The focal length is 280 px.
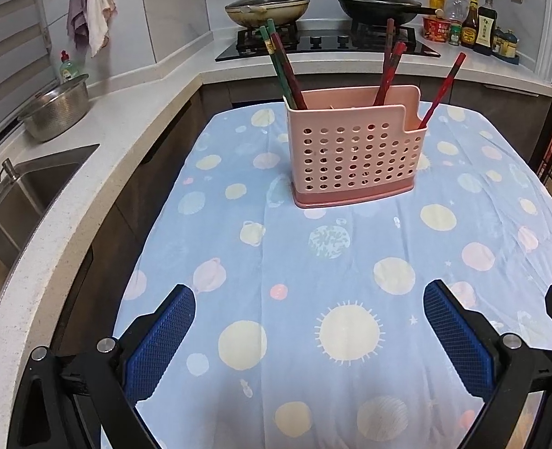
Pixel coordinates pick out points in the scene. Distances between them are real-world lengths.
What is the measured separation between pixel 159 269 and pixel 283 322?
17.7 centimetres

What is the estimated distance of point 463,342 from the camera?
2.82 inches

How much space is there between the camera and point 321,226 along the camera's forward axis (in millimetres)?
365

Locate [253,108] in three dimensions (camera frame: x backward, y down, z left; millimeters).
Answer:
(-586, -256, 54)

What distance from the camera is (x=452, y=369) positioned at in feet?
0.703

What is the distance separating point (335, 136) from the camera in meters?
0.308

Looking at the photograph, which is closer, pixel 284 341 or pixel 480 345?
pixel 480 345

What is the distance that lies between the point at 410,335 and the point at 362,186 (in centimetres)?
20.8

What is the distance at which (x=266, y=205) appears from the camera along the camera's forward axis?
1.317 feet

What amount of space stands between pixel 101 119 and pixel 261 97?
483 millimetres

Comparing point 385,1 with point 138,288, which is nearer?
point 138,288

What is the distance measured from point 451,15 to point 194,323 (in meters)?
1.535

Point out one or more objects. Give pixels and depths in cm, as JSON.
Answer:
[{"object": "pink perforated utensil holder", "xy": [354, 153], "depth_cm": 32.7}, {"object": "lone red chopstick", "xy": [443, 89], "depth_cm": 29.0}]

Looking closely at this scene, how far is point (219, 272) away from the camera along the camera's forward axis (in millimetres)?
335

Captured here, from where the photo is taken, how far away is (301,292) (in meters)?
0.305

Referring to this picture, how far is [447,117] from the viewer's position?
0.520 meters

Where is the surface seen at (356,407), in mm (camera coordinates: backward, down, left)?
(-213, 172, -68)

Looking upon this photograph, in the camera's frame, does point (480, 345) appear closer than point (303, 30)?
Yes
